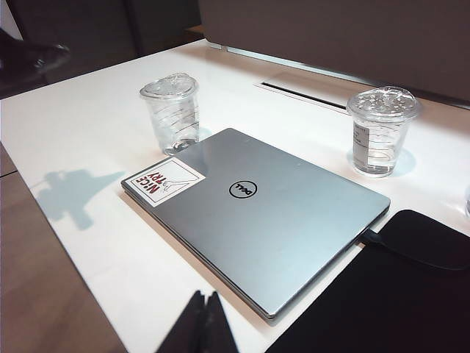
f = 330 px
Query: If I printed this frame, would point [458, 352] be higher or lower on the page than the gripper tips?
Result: In the frame, point [458, 352] appears lower than the gripper tips.
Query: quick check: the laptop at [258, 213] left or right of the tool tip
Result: Easy: right.
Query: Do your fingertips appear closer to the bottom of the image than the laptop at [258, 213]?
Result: Yes.
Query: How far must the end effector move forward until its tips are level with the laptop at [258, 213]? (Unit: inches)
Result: Roughly 11.1 inches.
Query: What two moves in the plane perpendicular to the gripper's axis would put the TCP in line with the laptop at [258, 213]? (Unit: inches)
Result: The gripper should go 1.1 inches to the right and 7.3 inches down.
